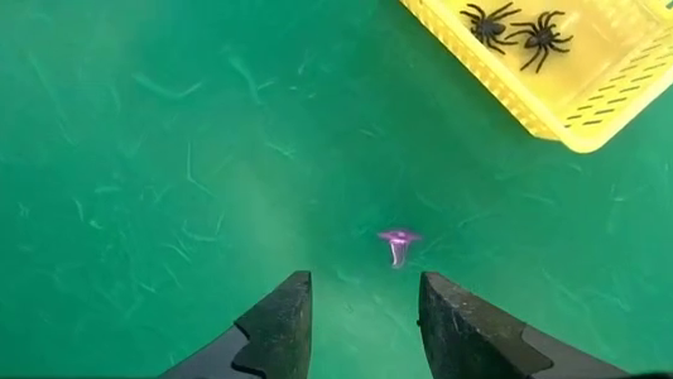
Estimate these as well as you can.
To reach the tiny purple plastic witch hat at pixel 398,244, the hand has to go right.
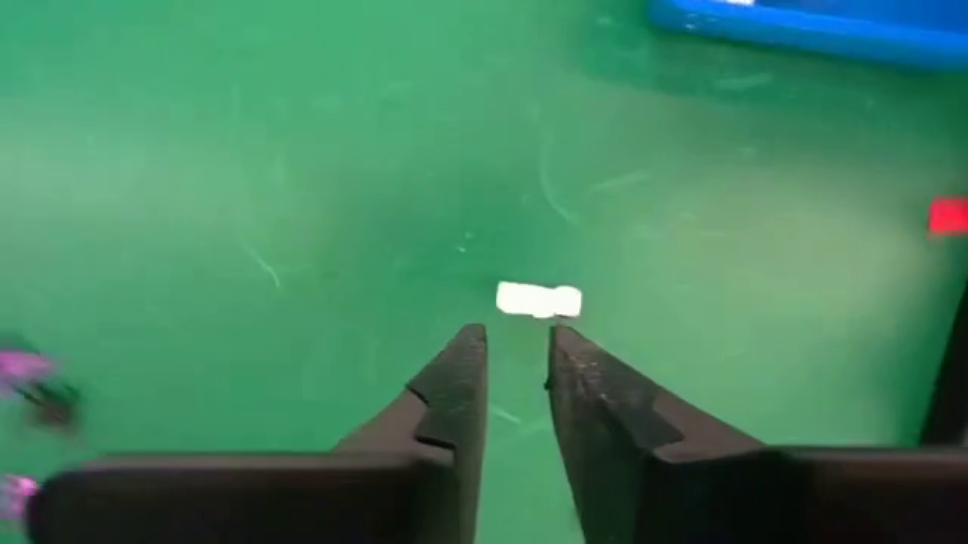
To reach the small white trinket at pixel 539,299, the hand has to go right.
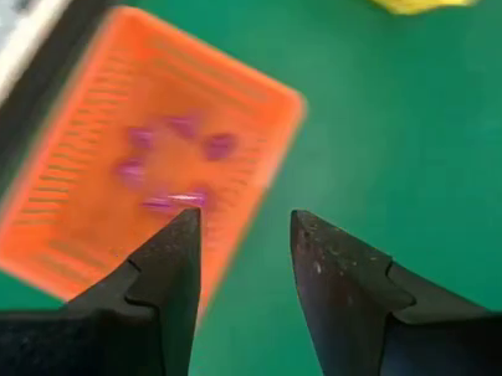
To reach the orange basket at pixel 136,165, the hand has to go left.
